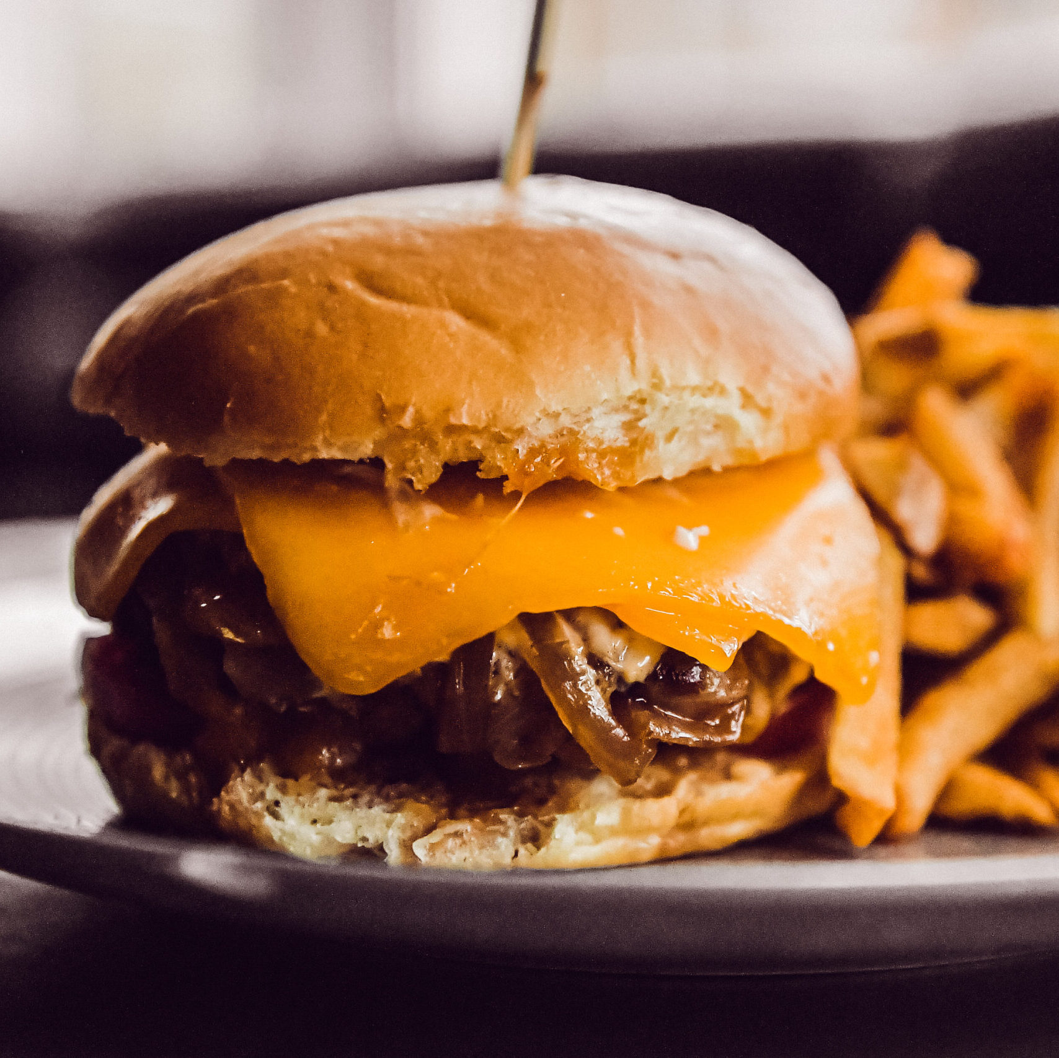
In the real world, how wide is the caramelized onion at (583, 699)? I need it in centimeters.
I'd estimate 0.7 centimeters.

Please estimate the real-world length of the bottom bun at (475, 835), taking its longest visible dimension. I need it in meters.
Maybe 0.100 meters.

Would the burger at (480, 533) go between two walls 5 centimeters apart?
no

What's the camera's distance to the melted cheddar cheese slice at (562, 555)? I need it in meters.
Its depth is about 0.233 meters.

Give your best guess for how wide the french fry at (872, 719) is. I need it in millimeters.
roughly 10 millimeters

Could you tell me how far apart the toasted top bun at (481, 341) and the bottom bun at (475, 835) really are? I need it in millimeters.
It's about 69 millimeters.

